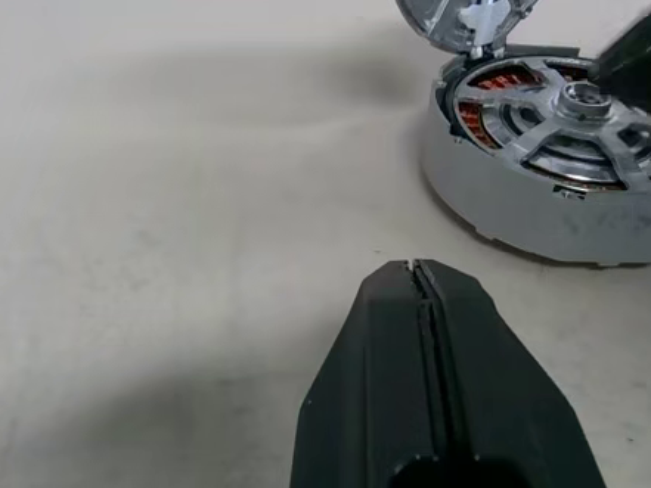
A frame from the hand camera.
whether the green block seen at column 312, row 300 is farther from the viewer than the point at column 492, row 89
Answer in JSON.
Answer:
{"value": null}
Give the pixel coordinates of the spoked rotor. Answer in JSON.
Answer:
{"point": [541, 130]}
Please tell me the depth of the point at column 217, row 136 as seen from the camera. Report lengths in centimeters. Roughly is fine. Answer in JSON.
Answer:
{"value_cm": 20}
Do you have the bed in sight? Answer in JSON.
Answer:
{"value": false}
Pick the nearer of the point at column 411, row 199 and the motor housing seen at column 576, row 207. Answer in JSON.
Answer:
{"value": "motor housing seen at column 576, row 207"}
